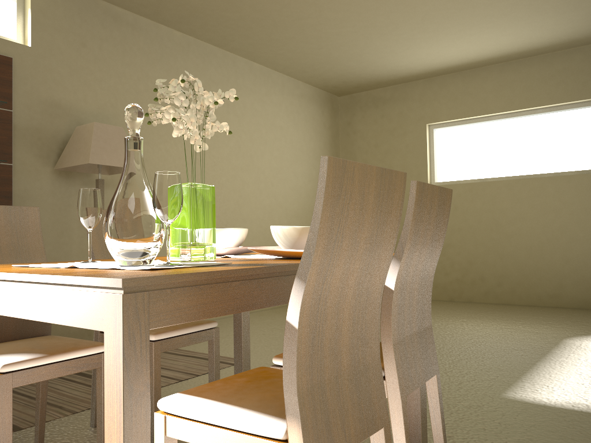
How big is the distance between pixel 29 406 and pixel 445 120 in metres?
5.79

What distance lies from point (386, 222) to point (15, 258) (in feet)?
5.33

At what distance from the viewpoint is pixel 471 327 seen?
4754 millimetres

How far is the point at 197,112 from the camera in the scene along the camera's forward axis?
5.75 feet

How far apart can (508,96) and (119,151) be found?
4.72m

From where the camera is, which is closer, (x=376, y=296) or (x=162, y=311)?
(x=162, y=311)

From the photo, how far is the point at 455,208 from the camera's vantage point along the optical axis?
6.67 meters

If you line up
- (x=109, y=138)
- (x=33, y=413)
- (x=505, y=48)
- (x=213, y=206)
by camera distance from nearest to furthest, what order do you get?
1. (x=213, y=206)
2. (x=33, y=413)
3. (x=109, y=138)
4. (x=505, y=48)

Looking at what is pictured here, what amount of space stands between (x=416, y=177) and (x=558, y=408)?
15.5 ft

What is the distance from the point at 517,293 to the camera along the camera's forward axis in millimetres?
6200

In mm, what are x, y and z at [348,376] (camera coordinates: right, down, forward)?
(122, 357, 1174)

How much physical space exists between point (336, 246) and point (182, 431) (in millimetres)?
579

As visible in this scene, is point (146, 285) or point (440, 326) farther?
point (440, 326)

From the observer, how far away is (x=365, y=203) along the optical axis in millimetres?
1118

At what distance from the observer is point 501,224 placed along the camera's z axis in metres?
6.33

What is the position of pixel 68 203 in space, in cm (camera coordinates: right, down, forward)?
(-186, -15, 421)

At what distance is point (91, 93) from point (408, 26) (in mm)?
3146

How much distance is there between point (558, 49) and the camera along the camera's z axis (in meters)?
5.94

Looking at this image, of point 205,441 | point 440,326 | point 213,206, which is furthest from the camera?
point 440,326

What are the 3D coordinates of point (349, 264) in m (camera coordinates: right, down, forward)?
(0.12, 0.09, 1.12)

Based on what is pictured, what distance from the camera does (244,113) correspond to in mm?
5998

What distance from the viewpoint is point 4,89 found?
149 inches

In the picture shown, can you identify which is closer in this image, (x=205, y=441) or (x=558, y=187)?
(x=205, y=441)
